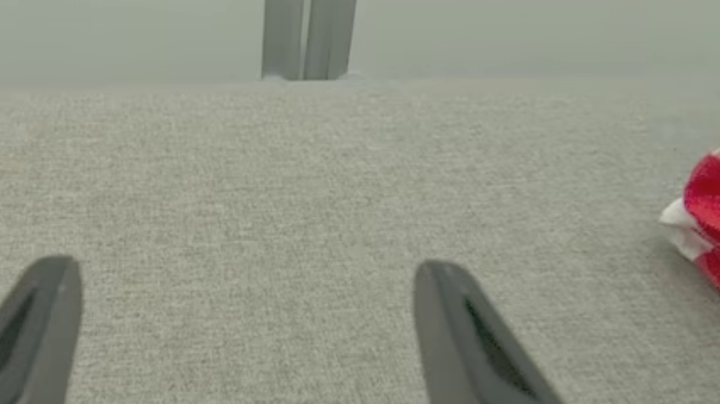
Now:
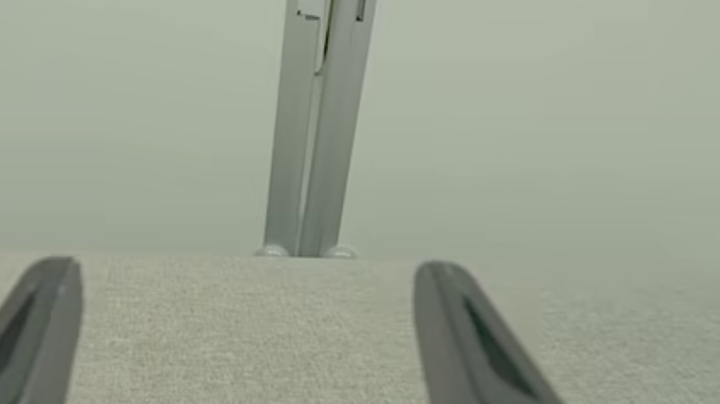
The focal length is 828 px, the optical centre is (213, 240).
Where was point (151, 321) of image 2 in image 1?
[113, 167]
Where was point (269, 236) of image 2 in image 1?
[266, 66]
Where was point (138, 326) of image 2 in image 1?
[94, 175]
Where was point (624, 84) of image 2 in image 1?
out of view
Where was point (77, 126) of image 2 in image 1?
out of view
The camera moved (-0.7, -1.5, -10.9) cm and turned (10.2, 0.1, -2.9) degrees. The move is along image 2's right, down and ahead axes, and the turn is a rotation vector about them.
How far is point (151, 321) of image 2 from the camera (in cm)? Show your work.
In image 1: (113, 167)
Lens distortion: small
With the camera's turn undone = (113, 167) rotated by (-10.2, -0.1, 2.9) degrees = (112, 310)
Disparity in x = 112 − 151 = -39 px
Pixels from centre = 112 − 213 = -101 px
Depth = (focal length × move right − pixels from centre × move ahead) ÷ disparity = (828 × (-0.7) − (-101) × (-10.9)) ÷ (-39) = (-579.6 − 1100.9) ÷ (-39) = -1680.5 ÷ (-39) = 43.1 cm
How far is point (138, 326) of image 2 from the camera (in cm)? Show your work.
In image 1: (94, 175)
Lens distortion: small
With the camera's turn undone = (94, 175) rotated by (-10.2, -0.1, 2.9) degrees = (92, 317)
Disparity in x = 92 − 138 = -46 px
Pixels from centre = 92 − 213 = -121 px
Depth = (focal length × move right − pixels from centre × move ahead) ÷ disparity = (828 × (-0.7) − (-121) × (-10.9)) ÷ (-46) = (-579.6 − 1318.9) ÷ (-46) = -1898.5 ÷ (-46) = 41.3 cm
